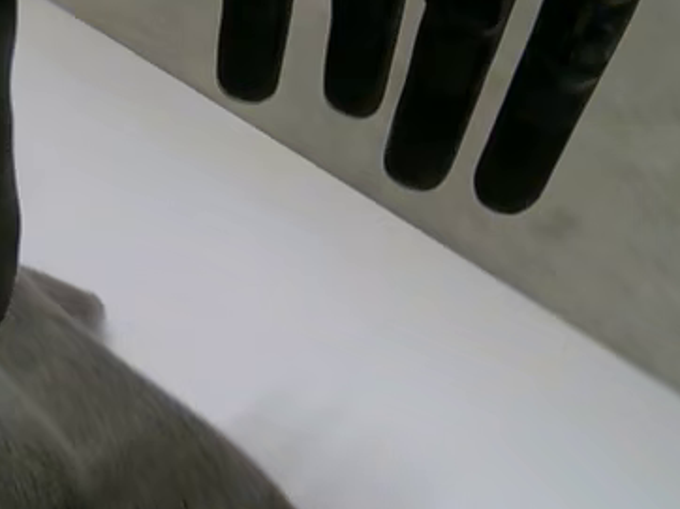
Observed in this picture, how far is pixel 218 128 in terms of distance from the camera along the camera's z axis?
0.72 m

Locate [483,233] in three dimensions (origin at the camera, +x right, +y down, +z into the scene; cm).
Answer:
(13.1, -1.8, 70.8)

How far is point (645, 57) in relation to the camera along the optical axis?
626mm

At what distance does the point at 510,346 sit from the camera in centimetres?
57.9

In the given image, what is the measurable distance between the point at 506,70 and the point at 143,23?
1.323 ft

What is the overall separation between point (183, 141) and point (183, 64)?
0.633ft

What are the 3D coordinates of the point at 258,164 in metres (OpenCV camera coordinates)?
(-0.076, -0.083, 0.682)

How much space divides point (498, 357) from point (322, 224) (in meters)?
0.18

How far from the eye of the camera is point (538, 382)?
0.55 metres

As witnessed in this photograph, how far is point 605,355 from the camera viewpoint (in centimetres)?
64.8

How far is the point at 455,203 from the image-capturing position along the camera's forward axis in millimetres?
713

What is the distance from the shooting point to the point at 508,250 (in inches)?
27.65

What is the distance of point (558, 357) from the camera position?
1.967ft

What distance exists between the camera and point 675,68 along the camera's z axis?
62.0 cm

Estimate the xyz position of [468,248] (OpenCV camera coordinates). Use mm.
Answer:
(119, -5, 716)

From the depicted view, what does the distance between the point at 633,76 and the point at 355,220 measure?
251 mm
